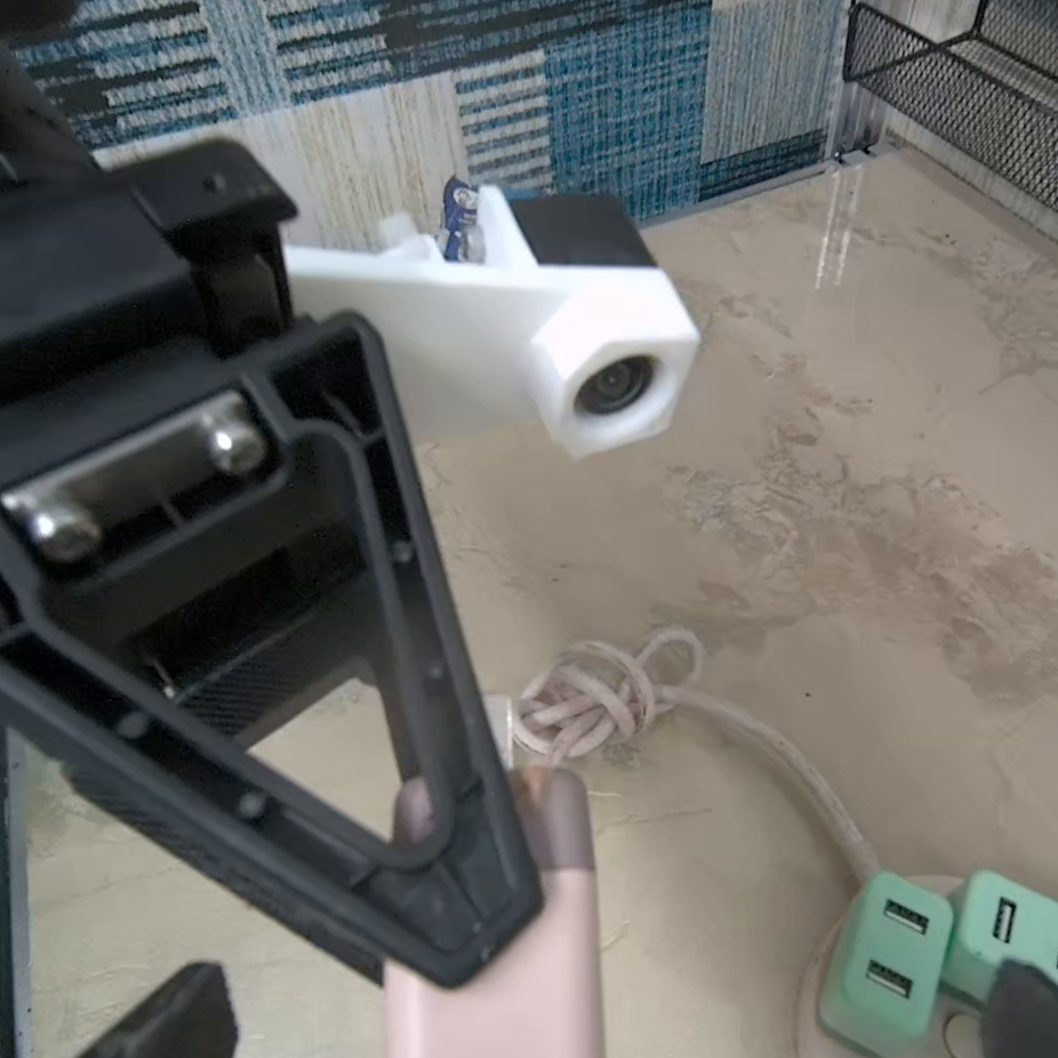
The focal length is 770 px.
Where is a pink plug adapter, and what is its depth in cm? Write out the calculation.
Pixel: (497, 1050)
Endpoints: (384, 991), (600, 990)
Size in the image = √((600 - 384)² + (991 - 990)²) = 216 px
Actual size ≈ 2.5 cm
Distance = focal length × actual size / size in the image = 770 × 2.5 / 216 = 8.9 cm
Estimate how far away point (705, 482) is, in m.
0.439
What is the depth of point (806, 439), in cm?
45.7
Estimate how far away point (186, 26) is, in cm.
45.3
